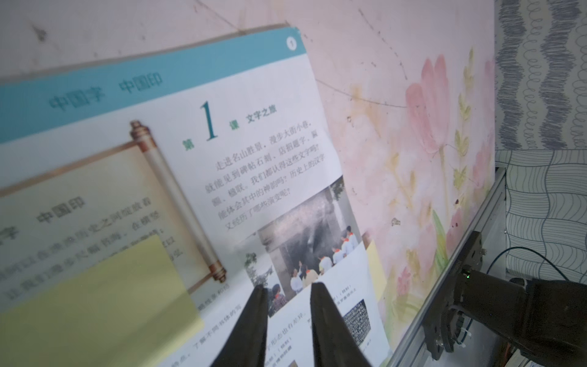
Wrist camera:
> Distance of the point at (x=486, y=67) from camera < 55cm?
Yes
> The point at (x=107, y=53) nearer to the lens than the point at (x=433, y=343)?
Yes
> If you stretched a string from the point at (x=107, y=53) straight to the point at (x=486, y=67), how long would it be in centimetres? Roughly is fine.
45cm
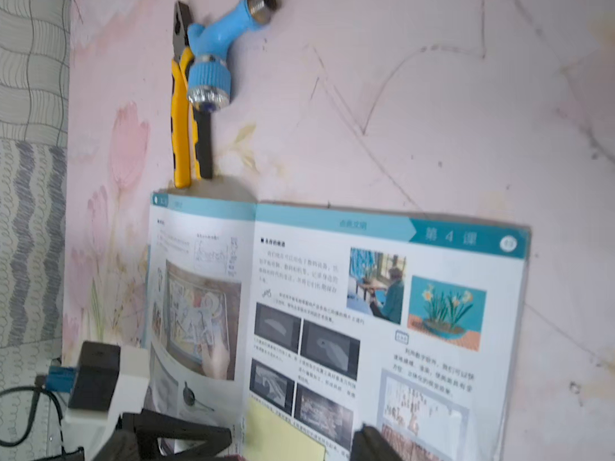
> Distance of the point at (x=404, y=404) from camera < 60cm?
Yes
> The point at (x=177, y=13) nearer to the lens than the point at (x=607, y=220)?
No
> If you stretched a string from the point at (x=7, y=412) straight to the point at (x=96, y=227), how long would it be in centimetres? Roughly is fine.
42cm
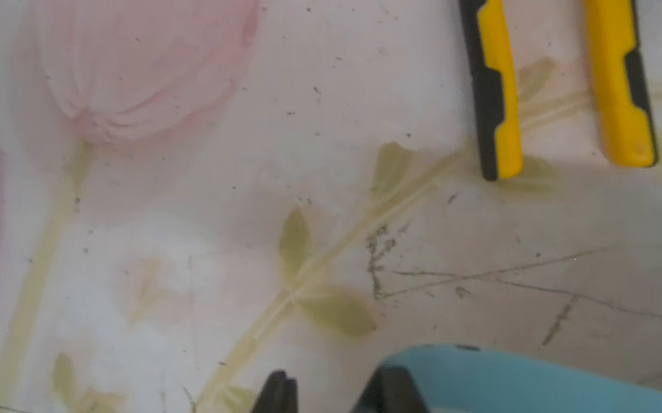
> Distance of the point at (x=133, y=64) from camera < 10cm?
No
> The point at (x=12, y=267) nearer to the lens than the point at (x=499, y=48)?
No
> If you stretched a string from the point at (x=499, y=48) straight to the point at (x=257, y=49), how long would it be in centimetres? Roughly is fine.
9cm
